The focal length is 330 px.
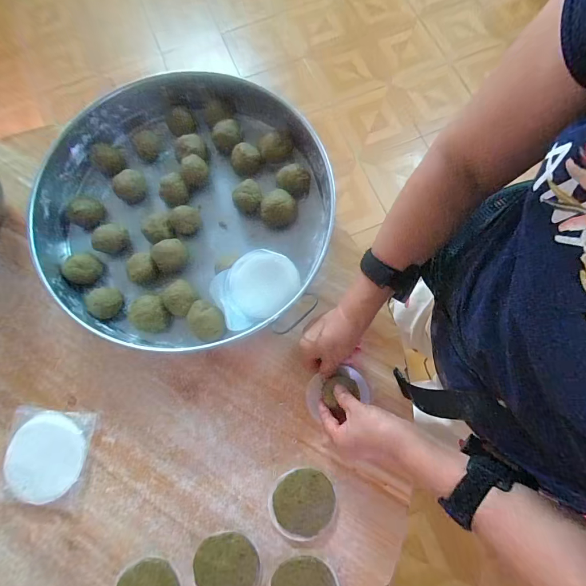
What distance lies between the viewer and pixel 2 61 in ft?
4.798

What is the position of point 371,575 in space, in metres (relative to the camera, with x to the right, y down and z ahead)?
(0.100, 0.362, 0.422)

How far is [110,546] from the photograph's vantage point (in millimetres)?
435

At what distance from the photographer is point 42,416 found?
463 millimetres

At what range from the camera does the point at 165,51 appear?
1.784 m

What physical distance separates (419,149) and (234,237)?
4.273ft

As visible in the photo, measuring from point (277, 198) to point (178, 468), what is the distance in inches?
16.23

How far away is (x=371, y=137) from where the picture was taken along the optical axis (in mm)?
1550

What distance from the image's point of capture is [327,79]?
63.43 inches

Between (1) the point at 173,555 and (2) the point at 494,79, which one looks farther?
(1) the point at 173,555

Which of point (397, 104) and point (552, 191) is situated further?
point (397, 104)

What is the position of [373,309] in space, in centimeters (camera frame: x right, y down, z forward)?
(9.4, 1.9, 38.4)

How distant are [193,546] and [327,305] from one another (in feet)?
1.211

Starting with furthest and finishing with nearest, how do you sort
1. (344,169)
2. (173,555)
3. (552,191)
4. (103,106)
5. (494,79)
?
1. (344,169)
2. (103,106)
3. (173,555)
4. (494,79)
5. (552,191)

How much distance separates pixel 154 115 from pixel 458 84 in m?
1.592

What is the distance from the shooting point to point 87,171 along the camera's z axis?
545 millimetres

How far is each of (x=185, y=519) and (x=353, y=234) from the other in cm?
116.9

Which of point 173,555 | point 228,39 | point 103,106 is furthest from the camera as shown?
point 228,39

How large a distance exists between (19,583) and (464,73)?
7.265 ft

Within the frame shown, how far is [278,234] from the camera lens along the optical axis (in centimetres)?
53.5

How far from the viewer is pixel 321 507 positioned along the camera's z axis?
17.14 inches

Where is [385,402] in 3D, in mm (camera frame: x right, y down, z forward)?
(130, 154, 464)

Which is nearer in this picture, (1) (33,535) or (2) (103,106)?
(1) (33,535)
